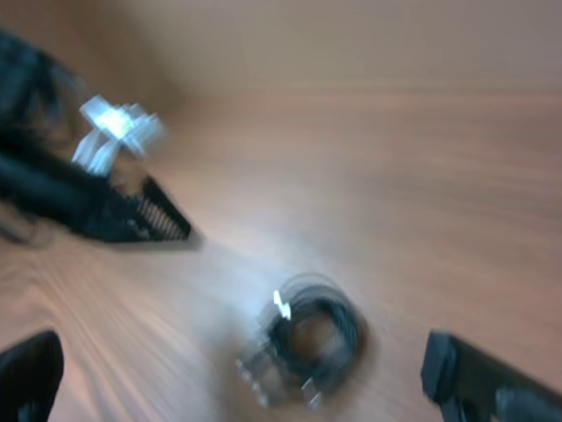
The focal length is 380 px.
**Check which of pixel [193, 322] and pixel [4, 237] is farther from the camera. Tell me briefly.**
Pixel [4, 237], I'd say.

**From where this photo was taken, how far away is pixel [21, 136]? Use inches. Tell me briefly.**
Looks like 10.9 inches.

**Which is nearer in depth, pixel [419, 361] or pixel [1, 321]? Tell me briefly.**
Pixel [419, 361] sits closer.

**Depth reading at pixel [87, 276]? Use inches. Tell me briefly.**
Pixel [87, 276] sits about 23.9 inches away.

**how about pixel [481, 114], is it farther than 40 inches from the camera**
no

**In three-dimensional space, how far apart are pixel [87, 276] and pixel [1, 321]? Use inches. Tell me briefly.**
Looks like 6.9 inches.

